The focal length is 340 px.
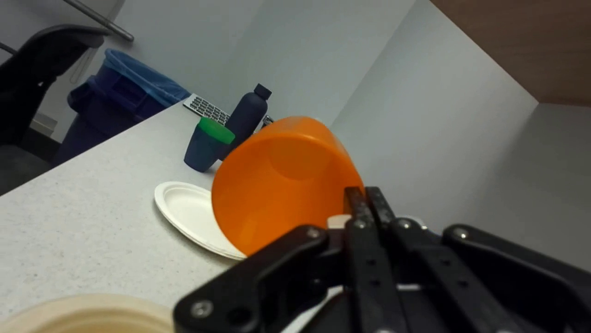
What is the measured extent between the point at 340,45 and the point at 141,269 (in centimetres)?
160.3

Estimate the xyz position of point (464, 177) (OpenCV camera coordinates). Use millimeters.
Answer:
(421, 26, 852)

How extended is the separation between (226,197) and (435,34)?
4.631ft

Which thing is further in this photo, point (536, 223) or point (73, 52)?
point (73, 52)

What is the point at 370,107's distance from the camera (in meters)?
1.53

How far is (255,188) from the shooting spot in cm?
19.1

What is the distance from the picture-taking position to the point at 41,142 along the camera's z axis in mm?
1939

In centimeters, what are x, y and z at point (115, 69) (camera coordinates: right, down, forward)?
(-73.9, -39.8, 137.9)

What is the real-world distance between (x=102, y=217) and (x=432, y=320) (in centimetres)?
36.7

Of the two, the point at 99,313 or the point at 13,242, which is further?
the point at 13,242

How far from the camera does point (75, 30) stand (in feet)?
3.42

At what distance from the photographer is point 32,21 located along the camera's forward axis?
1601mm

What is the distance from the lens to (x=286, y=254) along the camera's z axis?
10.8cm

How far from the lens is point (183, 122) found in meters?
0.99

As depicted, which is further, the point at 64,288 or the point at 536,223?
the point at 536,223

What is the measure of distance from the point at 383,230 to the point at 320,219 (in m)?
0.07

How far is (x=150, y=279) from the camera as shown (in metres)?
0.32

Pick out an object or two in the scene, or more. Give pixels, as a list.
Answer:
- orange cup (281, 180)
